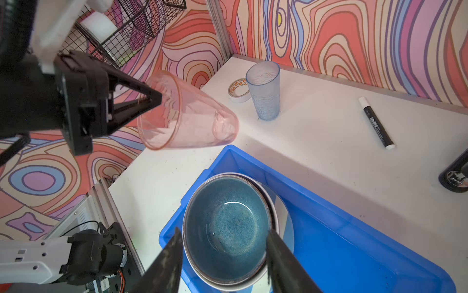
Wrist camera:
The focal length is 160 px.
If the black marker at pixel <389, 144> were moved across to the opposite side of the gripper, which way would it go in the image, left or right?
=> left
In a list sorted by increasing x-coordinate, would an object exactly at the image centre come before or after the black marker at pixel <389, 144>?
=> before
